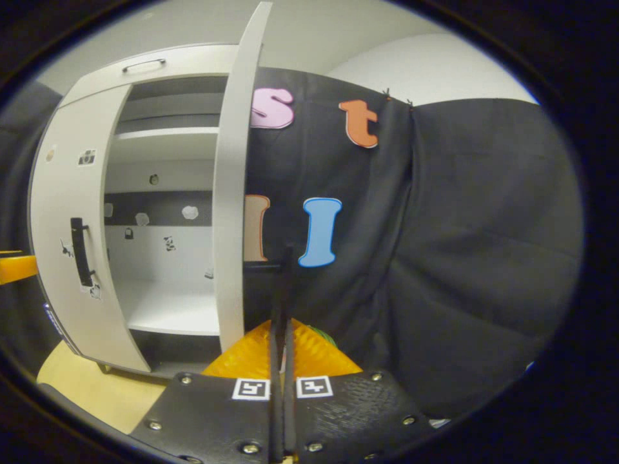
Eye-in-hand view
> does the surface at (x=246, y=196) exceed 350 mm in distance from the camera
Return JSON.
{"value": true}
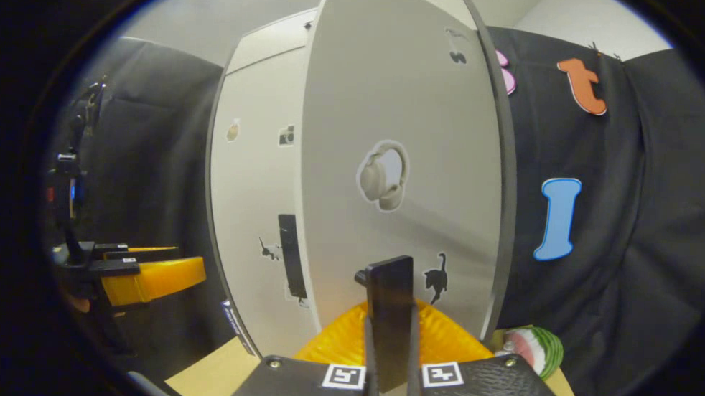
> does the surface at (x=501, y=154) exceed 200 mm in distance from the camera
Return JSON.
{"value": true}
